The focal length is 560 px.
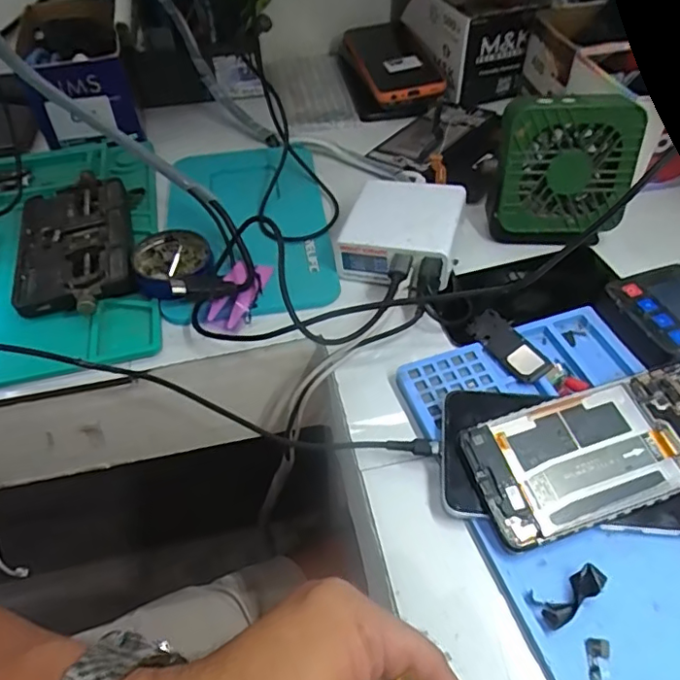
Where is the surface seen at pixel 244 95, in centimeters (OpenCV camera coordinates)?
(-11.4, -29.0, 66.6)

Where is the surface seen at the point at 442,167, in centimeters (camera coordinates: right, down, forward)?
(9.8, -16.5, 53.7)

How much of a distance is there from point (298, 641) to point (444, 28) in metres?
0.629

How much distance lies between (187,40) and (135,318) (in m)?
0.316

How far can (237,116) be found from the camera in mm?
615

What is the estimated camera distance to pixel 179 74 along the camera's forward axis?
0.637 metres

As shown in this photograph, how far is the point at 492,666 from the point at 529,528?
0.068 metres

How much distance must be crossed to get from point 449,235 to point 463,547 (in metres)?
0.227

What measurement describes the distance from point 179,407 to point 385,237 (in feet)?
0.669

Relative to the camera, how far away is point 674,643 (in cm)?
27.0

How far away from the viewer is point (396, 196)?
45.7cm

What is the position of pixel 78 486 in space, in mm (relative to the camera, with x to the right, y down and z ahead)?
(-274, 153, 588)

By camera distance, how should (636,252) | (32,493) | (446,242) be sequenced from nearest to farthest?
(446,242), (636,252), (32,493)

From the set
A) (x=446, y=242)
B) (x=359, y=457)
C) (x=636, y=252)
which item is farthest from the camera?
(x=636, y=252)

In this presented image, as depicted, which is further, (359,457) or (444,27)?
(444,27)

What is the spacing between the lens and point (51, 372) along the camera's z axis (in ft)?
1.284

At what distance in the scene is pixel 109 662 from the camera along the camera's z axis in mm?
225

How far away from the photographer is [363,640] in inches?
8.70

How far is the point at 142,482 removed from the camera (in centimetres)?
60.4

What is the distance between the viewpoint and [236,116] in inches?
24.17

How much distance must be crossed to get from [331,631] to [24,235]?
422mm

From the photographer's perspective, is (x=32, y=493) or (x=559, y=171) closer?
(x=559, y=171)

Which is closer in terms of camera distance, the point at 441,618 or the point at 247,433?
the point at 441,618
